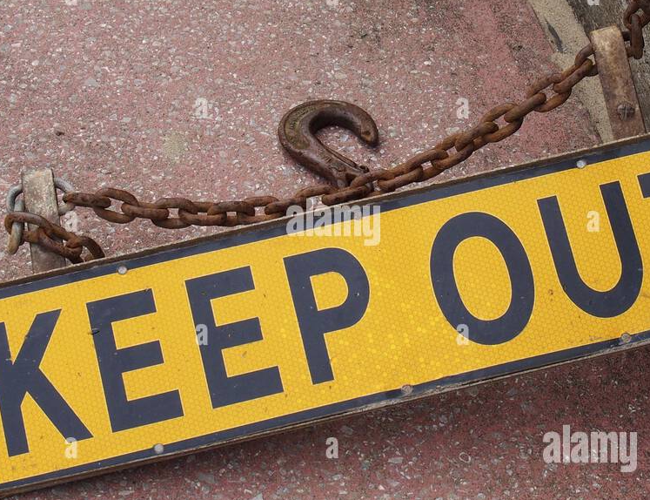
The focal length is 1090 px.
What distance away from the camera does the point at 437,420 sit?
8.62ft

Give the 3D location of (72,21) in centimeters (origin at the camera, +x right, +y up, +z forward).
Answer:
(-79, 71, 343)

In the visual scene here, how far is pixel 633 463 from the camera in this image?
8.34ft

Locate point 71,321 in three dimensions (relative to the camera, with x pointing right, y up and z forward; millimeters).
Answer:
(-576, -163, 2491)

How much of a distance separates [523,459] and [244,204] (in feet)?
2.89

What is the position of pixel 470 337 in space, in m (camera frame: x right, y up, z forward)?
(0.32, -0.19, 2.43)

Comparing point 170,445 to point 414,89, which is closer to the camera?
point 170,445

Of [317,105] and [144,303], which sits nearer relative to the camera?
[144,303]

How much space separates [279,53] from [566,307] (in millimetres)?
1339

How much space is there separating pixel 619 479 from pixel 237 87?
5.14 feet

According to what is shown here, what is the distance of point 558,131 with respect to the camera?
315 cm

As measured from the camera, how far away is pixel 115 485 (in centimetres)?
253

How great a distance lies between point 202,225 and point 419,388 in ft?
2.02

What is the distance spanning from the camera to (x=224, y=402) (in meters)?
2.45

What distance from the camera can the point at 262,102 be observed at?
3220 millimetres

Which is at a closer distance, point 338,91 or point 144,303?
point 144,303

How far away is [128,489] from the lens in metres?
2.52

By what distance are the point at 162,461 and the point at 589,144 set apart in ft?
4.98

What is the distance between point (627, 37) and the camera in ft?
8.12

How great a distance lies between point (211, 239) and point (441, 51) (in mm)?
1186

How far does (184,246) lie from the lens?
2503mm
